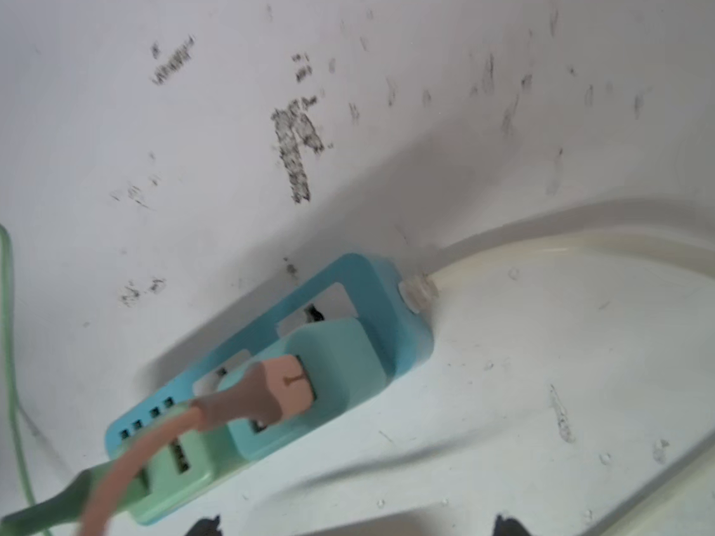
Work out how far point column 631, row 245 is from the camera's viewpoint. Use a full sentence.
The camera depth at point column 631, row 245 is 15.8 centimetres.
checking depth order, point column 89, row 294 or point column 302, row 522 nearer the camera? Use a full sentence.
Comparing point column 89, row 294 and point column 302, row 522, the smaller distance from the camera belongs to point column 302, row 522.
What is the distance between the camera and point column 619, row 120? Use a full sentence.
The distance from the camera to point column 619, row 120 comes out to 16.2 centimetres.
